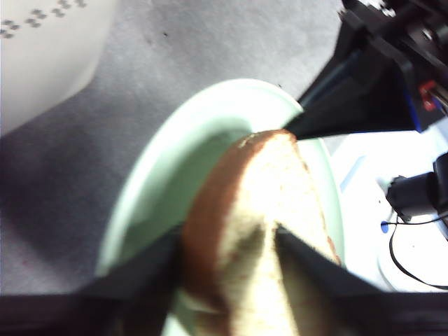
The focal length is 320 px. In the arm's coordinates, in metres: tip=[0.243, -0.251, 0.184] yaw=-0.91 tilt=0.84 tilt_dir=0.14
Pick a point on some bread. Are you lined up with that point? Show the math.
Bread: at (259, 196)
Going straight down, the gripper lands at: (228, 232)
Error right in the image ≈ 0.003 m
Error up in the image ≈ 0.012 m
Image right, in the arm's axes = (cos(yaw), sin(yaw)) = (cos(-0.91), sin(-0.91)) = (0.614, -0.790)
Image up, in the arm's axes = (-sin(yaw), cos(yaw)) = (0.790, 0.614)
Move = error right × image right + error up × image up = 0.003 × (0.614, -0.790) + 0.012 × (0.790, 0.614) = (0.011, 0.005) m
Target = tip + move = (0.243, -0.251) + (0.011, 0.005) = (0.254, -0.246) m
Length of the move = √(0.011² + 0.005²) = 0.012 m
Lined up (within 0.02 m)? 0.012 < 0.02, so yes
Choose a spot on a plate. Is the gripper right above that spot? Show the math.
Plate: at (175, 154)
Going straight down, the gripper lands at: (228, 232)
Error right in the image ≈ -0.021 m
Error up in the image ≈ 0.035 m
Image right, in the arm's axes = (cos(yaw), sin(yaw)) = (cos(-0.91), sin(-0.91)) = (0.614, -0.790)
Image up, in the arm's axes = (-sin(yaw), cos(yaw)) = (0.790, 0.614)
Move = error right × image right + error up × image up = -0.021 × (0.614, -0.790) + 0.035 × (0.790, 0.614) = (0.015, 0.038) m
Target = tip + move = (0.243, -0.251) + (0.015, 0.038) = (0.258, -0.213) m
Length of the move = √(0.015² + 0.038²) = 0.041 m
Lined up (within 0.02 m)? 0.041 ≥ 0.02, so no
